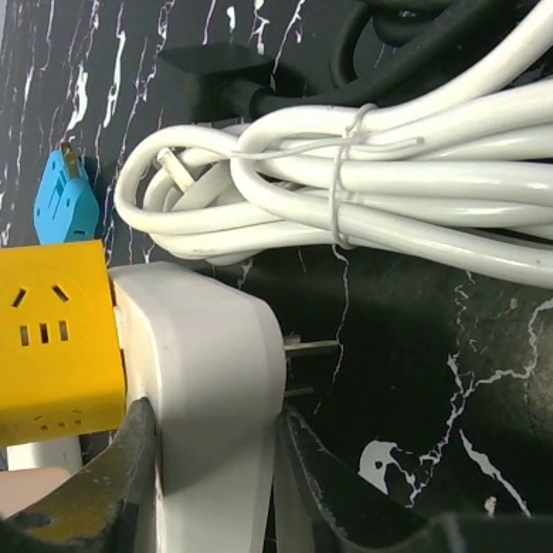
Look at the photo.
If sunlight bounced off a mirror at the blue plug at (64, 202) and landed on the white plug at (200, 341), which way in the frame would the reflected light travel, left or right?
right
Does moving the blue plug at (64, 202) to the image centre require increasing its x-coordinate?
yes
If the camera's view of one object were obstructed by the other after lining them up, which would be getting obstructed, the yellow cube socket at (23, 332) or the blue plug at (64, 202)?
the blue plug
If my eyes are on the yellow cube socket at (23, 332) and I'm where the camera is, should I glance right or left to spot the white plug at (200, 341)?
right
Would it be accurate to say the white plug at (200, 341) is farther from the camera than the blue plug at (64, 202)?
no
